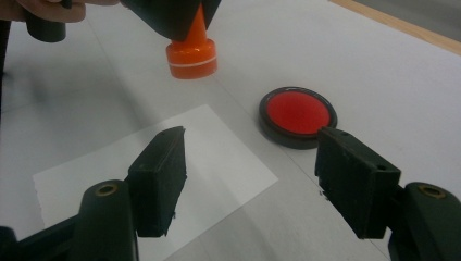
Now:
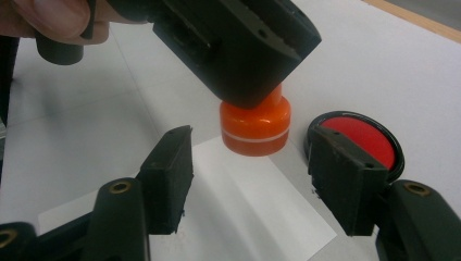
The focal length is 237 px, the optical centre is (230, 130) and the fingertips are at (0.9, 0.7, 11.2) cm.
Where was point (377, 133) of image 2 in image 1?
[321, 105]
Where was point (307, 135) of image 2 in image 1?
[259, 109]
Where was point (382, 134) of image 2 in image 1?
[324, 106]
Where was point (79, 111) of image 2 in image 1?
[65, 97]
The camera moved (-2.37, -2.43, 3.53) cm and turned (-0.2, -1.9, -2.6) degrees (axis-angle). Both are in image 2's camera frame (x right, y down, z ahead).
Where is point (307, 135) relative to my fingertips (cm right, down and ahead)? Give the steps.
Same point in image 1: (259, 109)
Lens distortion: small
With the camera's turn undone = (259, 109) rotated by (0.2, 1.9, 2.6) degrees = (268, 110)
Shift in x = 268 - 307 = -39 px
Pixels from centre = 268 - 230 = 38 px
Depth = (focal length * move right - pixels from centre * move ahead) / shift = (237 * (-2.37) - 38 * 3.53) / (-39) = (-561.69 - 134.14) / (-39) = -695.83 / (-39) = 17.8 cm
Right of the camera = (x - centre x) * depth / focal length = (307 - 230) * 17.8 / 237 = 5.8 cm
Down from the camera = (y - centre y) * depth / focal length = (135 - 130) * 17.8 / 237 = 0.4 cm
Offset = (right, down, depth) - fingertips = (5.8, 0.4, 17.8) - (0.9, 0.7, 11.2) = (4.9, -0.3, 6.6) cm
Would closing now pinch that exact spot? no
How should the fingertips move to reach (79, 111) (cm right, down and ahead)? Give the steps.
Same point in image 1: (65, 97)
Lens distortion: small
With the camera's turn undone = (65, 97) rotated by (0.2, 1.9, 2.6) degrees = (78, 90)
Shift in y = 90 - 111 = -21 px
Pixels from centre = 90 - 130 = -40 px
Depth = (focal length * move down - pixels from centre * move ahead) / shift = (237 * (-2.43) - (-40) * 3.53) / (-21) = (-575.91 - (-141.2)) / (-21) = -434.71 / (-21) = 20.7 cm
Right of the camera = (x - centre x) * depth / focal length = (79 - 230) * 20.7 / 237 = -13.2 cm
Down from the camera = (y - centre y) * depth / focal length = (111 - 130) * 20.7 / 237 = -1.7 cm
Offset = (right, down, depth) - fingertips = (-13.2, -1.7, 20.7) - (0.9, 0.7, 11.2) = (-14.1, -2.4, 9.5) cm
Would closing now pinch that exact spot? no
